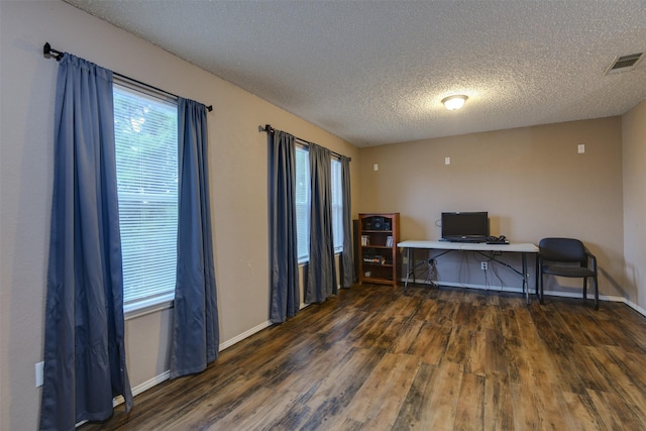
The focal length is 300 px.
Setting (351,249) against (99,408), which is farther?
(351,249)

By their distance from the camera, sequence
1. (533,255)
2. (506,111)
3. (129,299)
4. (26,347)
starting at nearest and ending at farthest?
(26,347) → (129,299) → (506,111) → (533,255)

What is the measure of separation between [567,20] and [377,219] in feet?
11.8

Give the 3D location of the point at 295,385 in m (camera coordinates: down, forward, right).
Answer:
(1.25, 2.23, -0.20)

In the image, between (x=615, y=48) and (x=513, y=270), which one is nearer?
(x=615, y=48)

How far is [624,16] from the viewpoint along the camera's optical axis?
199 cm

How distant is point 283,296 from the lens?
345cm

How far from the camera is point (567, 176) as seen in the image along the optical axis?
4.35 meters

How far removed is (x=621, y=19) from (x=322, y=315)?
3668mm

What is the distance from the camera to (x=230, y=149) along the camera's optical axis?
289 centimetres

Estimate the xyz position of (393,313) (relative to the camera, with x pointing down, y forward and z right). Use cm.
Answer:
(122, 378, 88)

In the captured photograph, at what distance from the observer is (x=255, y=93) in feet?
10.5

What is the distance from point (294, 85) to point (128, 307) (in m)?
2.40

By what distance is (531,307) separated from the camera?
3.89 metres

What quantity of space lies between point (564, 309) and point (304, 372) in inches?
136

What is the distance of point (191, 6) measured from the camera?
185 centimetres

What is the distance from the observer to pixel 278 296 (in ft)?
11.2

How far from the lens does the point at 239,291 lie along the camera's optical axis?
298 cm

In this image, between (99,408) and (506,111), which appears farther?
(506,111)

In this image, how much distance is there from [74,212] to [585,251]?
18.0 feet

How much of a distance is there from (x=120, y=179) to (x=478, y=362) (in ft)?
10.1

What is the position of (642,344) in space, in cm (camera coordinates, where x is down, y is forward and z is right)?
(118, 277, 292)

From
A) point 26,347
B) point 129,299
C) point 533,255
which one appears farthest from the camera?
point 533,255
